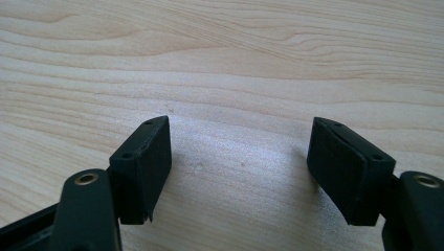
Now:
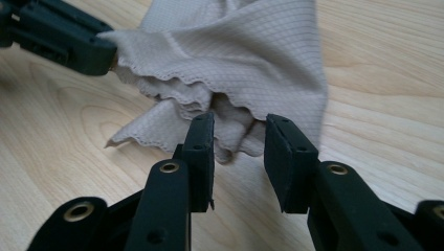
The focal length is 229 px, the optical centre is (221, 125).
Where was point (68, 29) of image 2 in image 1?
moved
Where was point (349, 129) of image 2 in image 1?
[118, 92]
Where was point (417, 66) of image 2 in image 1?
[187, 24]
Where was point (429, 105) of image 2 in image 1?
[191, 55]
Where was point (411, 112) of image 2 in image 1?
[175, 65]
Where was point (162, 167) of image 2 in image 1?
on the gripper
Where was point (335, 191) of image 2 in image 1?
on the gripper
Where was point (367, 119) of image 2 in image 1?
[136, 80]
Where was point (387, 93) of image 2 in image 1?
[158, 53]
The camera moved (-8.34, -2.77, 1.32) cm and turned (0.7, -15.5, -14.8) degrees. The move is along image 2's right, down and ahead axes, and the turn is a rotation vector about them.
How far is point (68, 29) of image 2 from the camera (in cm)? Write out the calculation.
Match in image 1: it moved, so can't triangulate
Depth by eye ≈ 11.1 cm
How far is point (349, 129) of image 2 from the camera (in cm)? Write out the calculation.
Match in image 1: (118, 92)
Lens distortion: small
With the camera's turn undone = (118, 92) rotated by (-0.7, 15.5, 14.8) degrees = (196, 81)
Disparity in x = 196 − 349 = -153 px
Pixels from centre = 196 − 221 = -25 px
Depth = (focal length × move right − pixels from centre × move ahead) ÷ disparity = (229 × (-8.34) − (-25) × 1.32) ÷ (-153) = (-1909.86 − (-33)) ÷ (-153) = -1876.86 ÷ (-153) = 12.3 cm
